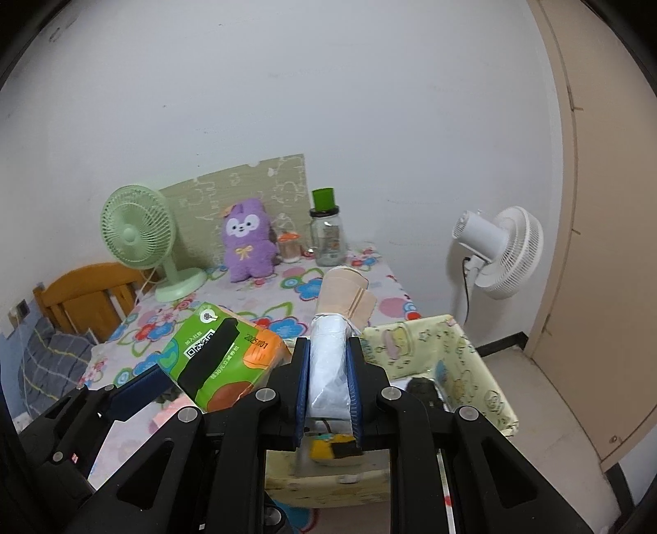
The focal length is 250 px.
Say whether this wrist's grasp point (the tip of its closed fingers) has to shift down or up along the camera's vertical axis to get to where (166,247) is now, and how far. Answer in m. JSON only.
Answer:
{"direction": "up", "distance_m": 0.119}

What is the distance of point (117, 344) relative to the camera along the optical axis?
43.1 centimetres

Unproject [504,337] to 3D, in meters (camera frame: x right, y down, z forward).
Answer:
(0.922, 0.289, 1.052)

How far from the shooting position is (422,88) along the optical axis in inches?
21.45

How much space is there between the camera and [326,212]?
56.8 centimetres

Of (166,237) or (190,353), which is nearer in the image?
(190,353)

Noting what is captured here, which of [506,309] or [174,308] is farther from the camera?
[506,309]

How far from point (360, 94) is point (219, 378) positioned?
2.405ft

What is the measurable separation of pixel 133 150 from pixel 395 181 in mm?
824

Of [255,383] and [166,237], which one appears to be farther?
[166,237]

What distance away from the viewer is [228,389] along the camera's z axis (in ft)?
0.356

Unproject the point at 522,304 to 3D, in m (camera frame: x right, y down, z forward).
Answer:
(0.945, 0.110, 0.944)

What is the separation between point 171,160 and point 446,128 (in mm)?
832

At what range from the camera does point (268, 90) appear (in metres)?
0.529

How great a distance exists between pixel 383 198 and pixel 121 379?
792mm

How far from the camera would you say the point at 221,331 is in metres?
0.132

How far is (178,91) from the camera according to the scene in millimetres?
482

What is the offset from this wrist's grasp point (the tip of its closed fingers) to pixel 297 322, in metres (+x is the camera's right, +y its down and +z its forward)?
(-0.053, 0.036, 0.315)

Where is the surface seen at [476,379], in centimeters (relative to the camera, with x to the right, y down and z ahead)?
(13.4, 8.7, 18.4)

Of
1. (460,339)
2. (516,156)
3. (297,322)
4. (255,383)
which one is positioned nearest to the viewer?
(255,383)

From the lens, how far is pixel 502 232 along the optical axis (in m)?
0.584

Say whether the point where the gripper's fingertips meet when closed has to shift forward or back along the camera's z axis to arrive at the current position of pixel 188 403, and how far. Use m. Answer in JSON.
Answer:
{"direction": "forward", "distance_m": 0.153}

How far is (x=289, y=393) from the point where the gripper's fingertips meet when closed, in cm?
5.0

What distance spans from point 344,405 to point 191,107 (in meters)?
0.794

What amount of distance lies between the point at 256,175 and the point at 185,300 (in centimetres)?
38.9

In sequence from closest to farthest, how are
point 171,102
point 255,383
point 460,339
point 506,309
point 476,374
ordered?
point 255,383, point 476,374, point 460,339, point 171,102, point 506,309

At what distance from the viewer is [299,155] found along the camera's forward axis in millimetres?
628
